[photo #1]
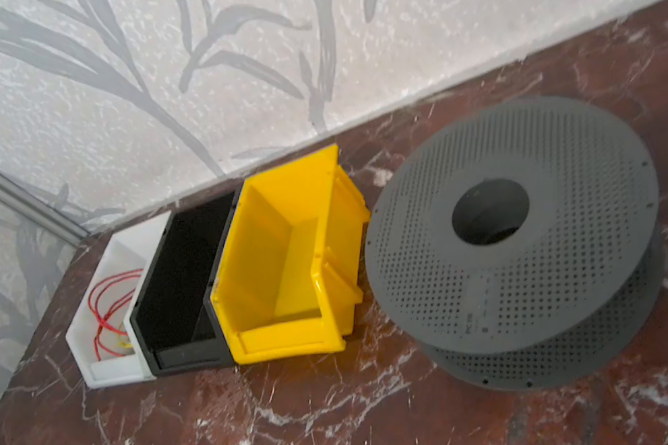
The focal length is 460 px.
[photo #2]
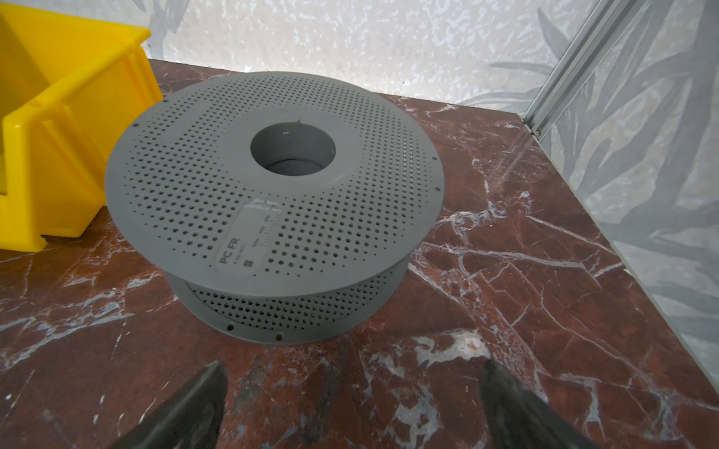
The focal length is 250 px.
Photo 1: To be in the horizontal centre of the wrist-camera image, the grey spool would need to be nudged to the left.
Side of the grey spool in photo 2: left.
